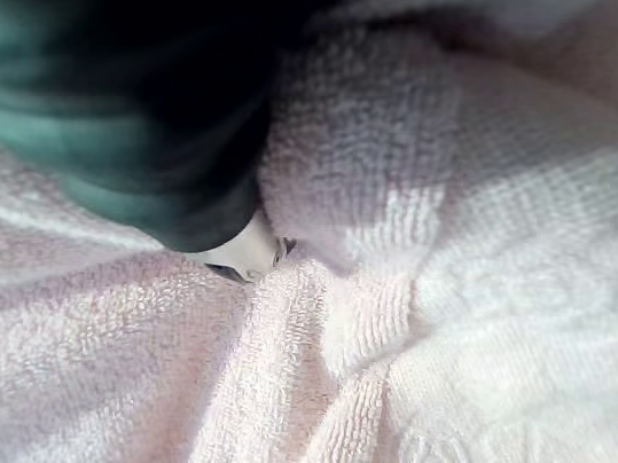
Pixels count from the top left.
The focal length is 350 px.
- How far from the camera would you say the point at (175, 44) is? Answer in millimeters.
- 40 mm
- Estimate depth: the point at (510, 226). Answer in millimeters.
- 70 mm
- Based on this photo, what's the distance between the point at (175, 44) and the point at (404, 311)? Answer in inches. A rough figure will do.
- 3 in
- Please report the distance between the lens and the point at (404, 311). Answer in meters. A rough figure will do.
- 0.08 m
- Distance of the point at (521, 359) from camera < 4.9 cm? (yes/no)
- No
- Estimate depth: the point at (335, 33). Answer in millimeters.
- 61 mm
